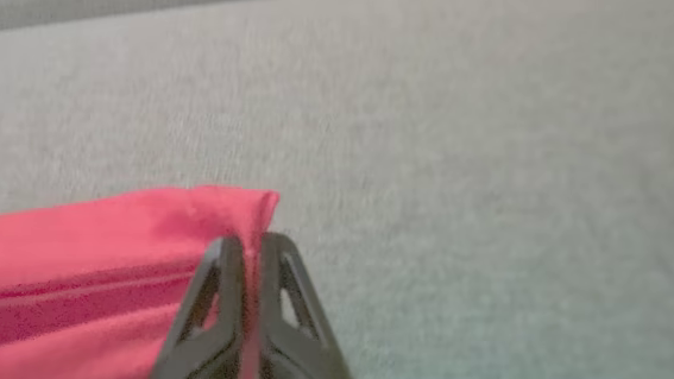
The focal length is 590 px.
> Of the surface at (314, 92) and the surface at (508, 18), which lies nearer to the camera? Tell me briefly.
It's the surface at (314, 92).
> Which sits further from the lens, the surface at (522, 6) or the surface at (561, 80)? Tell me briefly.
The surface at (522, 6) is more distant.
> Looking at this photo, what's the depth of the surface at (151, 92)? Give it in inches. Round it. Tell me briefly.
9 inches, roughly.
